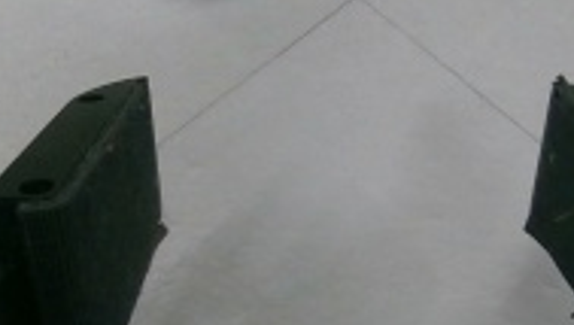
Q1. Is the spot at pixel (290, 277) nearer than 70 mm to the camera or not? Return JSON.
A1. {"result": false}

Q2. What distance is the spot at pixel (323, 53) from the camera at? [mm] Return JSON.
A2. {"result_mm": 145}

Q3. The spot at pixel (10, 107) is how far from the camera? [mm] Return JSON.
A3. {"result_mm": 142}

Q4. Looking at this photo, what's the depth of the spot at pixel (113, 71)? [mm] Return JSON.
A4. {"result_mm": 145}

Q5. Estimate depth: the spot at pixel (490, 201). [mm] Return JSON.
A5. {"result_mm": 127}

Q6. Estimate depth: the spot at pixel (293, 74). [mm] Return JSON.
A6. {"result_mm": 143}

